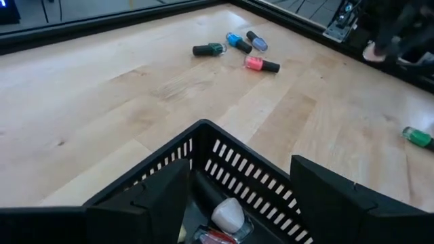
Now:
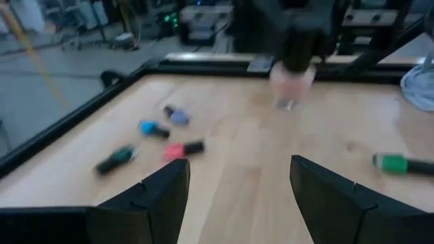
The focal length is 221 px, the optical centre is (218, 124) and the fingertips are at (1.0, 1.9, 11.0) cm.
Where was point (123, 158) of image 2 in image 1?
[216, 52]
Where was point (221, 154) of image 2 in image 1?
[288, 81]
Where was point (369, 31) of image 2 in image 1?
out of view
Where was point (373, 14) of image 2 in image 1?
out of view
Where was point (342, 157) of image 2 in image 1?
[381, 122]
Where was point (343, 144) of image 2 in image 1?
[383, 114]
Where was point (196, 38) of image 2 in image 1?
out of view
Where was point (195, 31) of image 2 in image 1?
out of view
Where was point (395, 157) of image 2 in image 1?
[422, 134]
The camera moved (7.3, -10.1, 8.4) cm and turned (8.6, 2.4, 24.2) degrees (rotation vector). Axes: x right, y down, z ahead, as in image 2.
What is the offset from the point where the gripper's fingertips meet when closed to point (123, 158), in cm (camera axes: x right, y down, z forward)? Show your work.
In image 1: (216, 52)
Lens distortion: small
Without the rotation = (216, 52) rotated by (-8.6, -2.4, -24.2) degrees = (186, 95)
Parallax in x = 186 − 123 = 63 px
Pixels from centre = 186 − 218 = -32 px
Depth = (focal length × move right − pixels from centre × move ahead) ÷ parallax = (221 × 7.3 − (-32) × 8.4) ÷ 63 = (1613.3 − (-268.8)) ÷ 63 = 1882.1 ÷ 63 = 29.9 cm
Right of the camera = (x − centre x) × depth ÷ focal length = (123 − 218) × 29.9 ÷ 221 = -12.9 cm
Down from the camera = (y − centre y) × depth ÷ focal length = (158 − 124) × 29.9 ÷ 221 = 4.6 cm
From the fingertips = (right, down, depth) − fingertips = (-12.9, 4.6, 29.9) − (1.0, 1.9, 11.0) = (-13.9, 2.7, 18.9) cm
If I closed now, would that point be between the fingertips? no
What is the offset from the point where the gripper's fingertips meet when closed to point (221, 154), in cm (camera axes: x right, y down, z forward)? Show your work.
In image 1: (288, 81)
Lens distortion: small
Without the rotation = (288, 81) rotated by (-8.6, -2.4, -24.2) degrees = (260, 92)
Parallax in y = 92 − 154 = -62 px
Pixels from centre = 92 − 124 = -32 px
Depth = (focal length × move down − pixels from centre × move ahead) ÷ parallax = (221 × (-10.1) − (-32) × 8.4) ÷ (-62) = (-2232.1 − (-268.8)) ÷ (-62) = -1963.3 ÷ (-62) = 31.7 cm
Right of the camera = (x − centre x) × depth ÷ focal length = (221 − 218) × 31.7 ÷ 221 = 0.4 cm
Down from the camera = (y − centre y) × depth ÷ focal length = (154 − 124) × 31.7 ÷ 221 = 4.3 cm
From the fingertips = (right, down, depth) − fingertips = (0.4, 4.3, 31.7) − (1.0, 1.9, 11.0) = (-0.6, 2.4, 20.7) cm
If I closed now, would that point be between the fingertips? no
